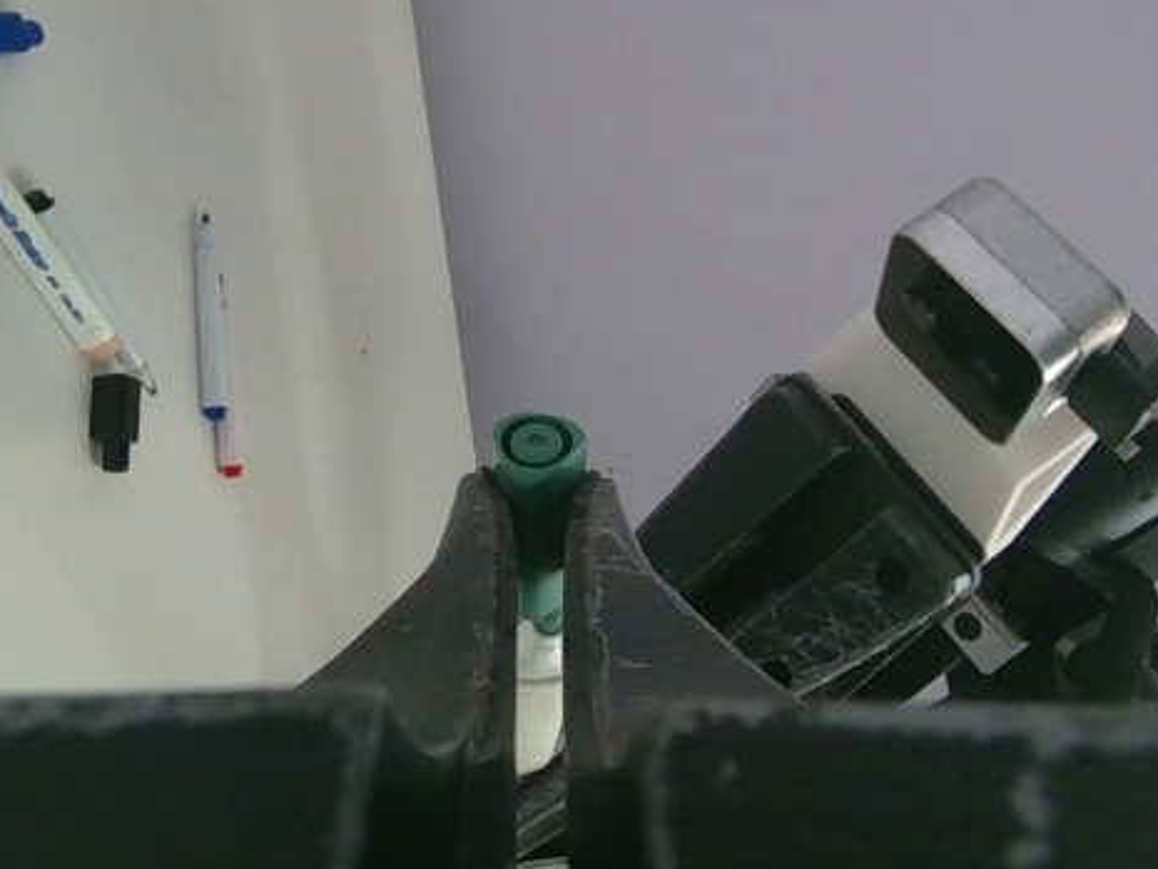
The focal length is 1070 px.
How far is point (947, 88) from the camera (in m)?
0.750
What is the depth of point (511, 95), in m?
0.808
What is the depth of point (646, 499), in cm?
80.8
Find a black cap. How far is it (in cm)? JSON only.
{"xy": [115, 392], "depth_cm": 37.0}
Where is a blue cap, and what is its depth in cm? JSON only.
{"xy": [6, 31], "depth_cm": 33.7}
